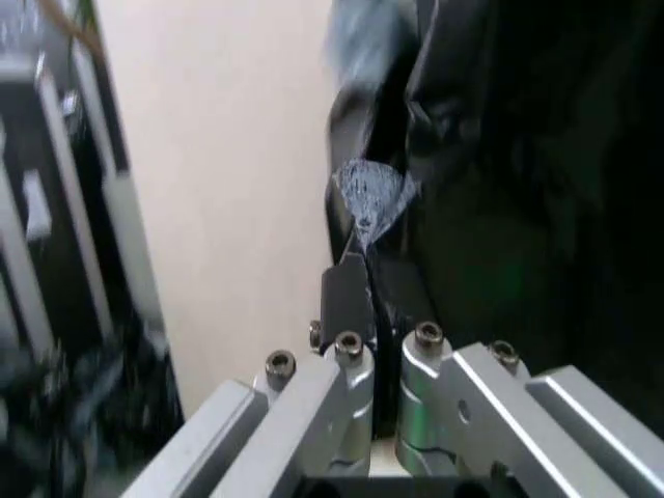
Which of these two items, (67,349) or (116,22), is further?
(67,349)

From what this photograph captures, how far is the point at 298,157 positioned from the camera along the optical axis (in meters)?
0.468

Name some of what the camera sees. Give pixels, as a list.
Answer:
- black bag [487,177]

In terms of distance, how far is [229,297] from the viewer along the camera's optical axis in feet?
1.965

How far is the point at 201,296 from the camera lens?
0.639 meters

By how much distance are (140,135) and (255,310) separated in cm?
33.5

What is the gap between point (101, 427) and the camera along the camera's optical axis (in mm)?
787

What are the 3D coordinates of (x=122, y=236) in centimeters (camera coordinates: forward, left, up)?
(102.0, 62.4, 3.4)

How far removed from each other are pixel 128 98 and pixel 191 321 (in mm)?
339

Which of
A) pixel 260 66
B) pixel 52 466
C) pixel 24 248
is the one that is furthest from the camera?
pixel 24 248

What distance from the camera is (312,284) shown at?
502mm

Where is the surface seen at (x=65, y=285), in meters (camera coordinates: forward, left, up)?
(0.932, 0.732, -0.074)

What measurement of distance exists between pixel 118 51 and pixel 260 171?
350 mm

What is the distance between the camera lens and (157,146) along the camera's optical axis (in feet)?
2.003

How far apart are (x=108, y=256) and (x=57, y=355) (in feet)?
0.801

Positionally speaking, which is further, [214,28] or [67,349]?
[67,349]

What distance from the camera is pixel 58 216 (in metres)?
0.924

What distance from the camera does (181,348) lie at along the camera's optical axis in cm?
71.1
